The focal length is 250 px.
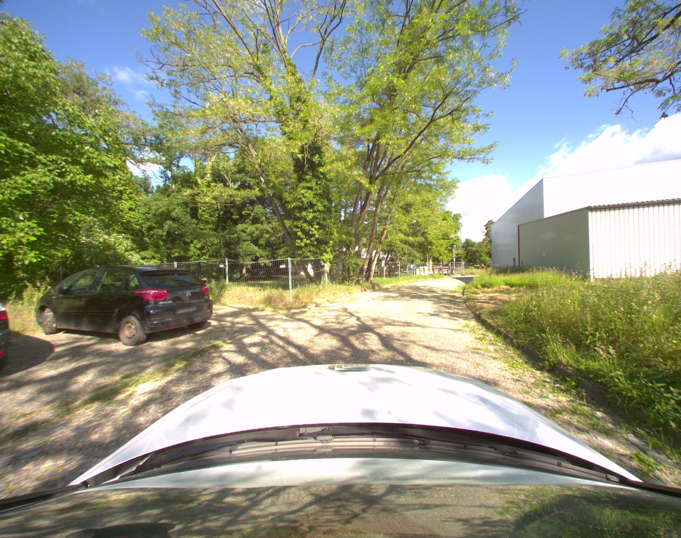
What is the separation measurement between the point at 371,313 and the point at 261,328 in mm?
3515

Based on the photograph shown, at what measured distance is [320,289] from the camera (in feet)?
41.1

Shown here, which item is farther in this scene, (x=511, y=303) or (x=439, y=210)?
(x=439, y=210)

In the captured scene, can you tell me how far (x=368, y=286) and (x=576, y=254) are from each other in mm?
12800

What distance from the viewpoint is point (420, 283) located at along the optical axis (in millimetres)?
23079

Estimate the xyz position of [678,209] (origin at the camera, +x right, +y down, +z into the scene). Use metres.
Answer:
(16.48, -2.85, 12.61)

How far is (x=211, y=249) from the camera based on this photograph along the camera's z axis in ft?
95.0

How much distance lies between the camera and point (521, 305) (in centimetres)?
642

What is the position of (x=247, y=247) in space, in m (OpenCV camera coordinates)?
(-10.97, -2.27, 28.67)

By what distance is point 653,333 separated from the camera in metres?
3.21

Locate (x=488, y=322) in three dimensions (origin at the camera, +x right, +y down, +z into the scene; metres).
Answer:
(3.82, 1.44, 6.78)

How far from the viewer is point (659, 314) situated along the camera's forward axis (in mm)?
3548

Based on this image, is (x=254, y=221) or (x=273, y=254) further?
(x=254, y=221)

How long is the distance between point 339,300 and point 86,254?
17237mm

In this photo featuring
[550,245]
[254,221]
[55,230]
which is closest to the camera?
[55,230]

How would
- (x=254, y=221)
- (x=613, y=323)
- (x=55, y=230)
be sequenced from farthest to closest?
(x=254, y=221)
(x=55, y=230)
(x=613, y=323)

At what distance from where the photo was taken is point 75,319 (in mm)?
5779

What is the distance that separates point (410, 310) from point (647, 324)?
5735mm

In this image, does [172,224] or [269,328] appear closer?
[269,328]

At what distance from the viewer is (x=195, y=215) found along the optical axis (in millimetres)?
33737

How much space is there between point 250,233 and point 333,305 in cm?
2239

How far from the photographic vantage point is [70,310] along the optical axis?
5853 mm

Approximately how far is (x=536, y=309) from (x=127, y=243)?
24.3 metres
